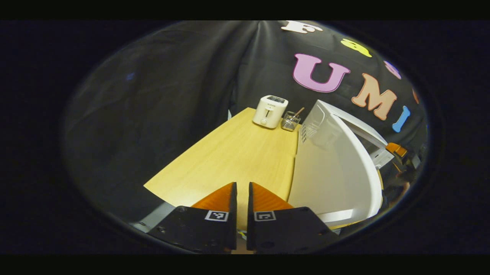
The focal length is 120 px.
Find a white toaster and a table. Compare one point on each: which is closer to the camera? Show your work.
White toaster: at (270, 110), depth ≈ 51.7 cm
Table: at (229, 152), depth ≈ 39.9 cm
Comparison: 39.9 < 51.7
Closer: table
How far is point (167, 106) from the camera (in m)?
0.400
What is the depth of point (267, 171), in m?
0.363
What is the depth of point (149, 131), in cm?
37.1
